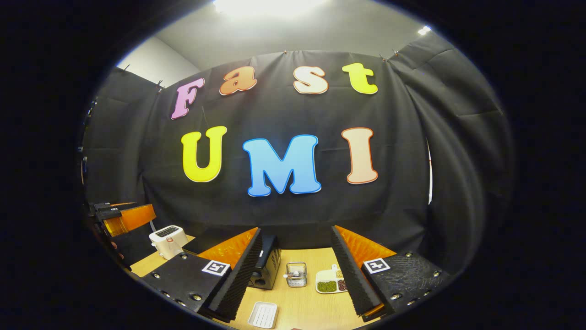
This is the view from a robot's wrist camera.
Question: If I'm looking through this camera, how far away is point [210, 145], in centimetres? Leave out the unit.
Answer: 67

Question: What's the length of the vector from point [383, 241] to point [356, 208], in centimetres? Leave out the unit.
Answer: 29

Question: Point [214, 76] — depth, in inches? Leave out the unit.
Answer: 27

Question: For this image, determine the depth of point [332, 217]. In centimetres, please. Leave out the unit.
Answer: 64

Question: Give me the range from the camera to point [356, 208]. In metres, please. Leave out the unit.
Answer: 0.63

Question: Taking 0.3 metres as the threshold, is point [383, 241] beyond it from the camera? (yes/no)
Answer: Yes

